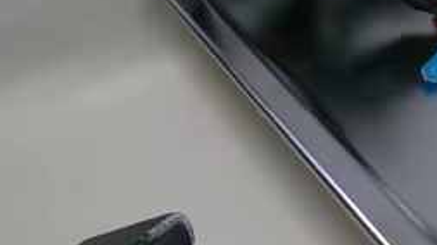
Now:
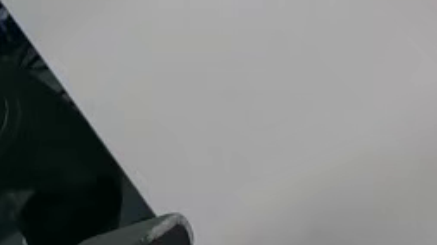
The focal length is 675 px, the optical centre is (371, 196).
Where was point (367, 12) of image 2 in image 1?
out of view
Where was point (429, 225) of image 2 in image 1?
out of view
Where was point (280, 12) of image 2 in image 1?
out of view
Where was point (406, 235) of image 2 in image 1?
out of view
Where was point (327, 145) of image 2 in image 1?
out of view
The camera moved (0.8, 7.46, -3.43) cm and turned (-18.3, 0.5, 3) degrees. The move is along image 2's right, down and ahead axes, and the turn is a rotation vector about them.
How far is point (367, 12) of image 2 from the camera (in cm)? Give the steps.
Match in image 1: out of view, so can't triangulate
Depth by eye ≈ 19.3 cm
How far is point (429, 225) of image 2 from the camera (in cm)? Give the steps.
Match in image 1: out of view, so can't triangulate
Depth by eye ≈ 16.8 cm
